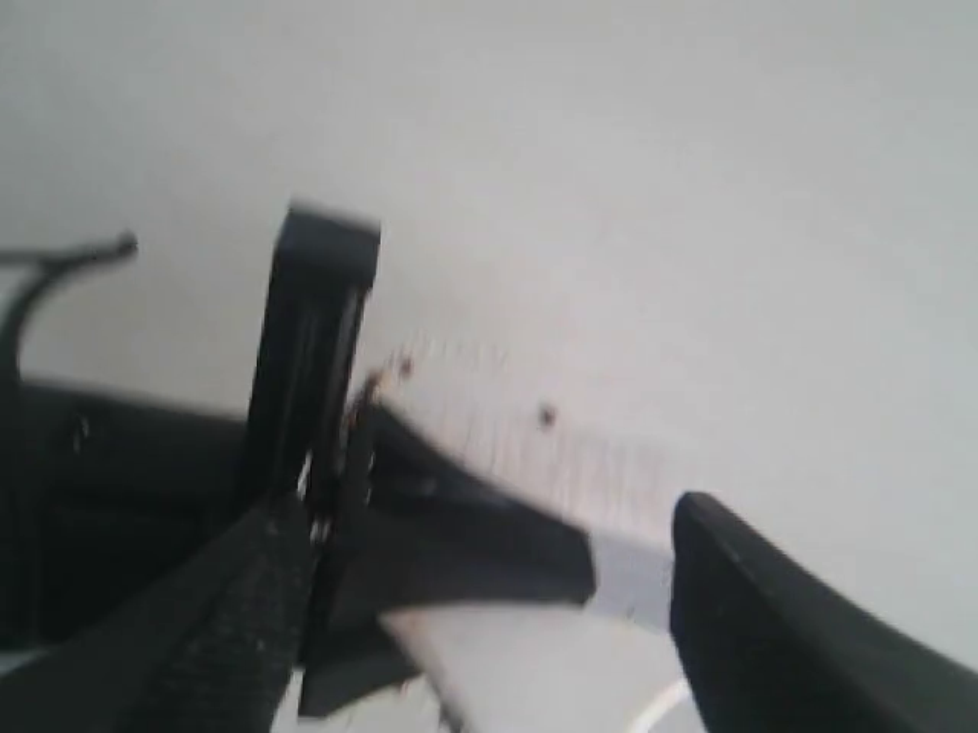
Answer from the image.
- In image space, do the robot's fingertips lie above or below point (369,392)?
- Below.
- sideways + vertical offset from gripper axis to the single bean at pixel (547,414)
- Right: 3.4 centimeters and down: 10.5 centimeters.
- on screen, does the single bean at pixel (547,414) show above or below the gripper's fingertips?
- Above.
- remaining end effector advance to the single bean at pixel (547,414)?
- 26.1 centimeters.
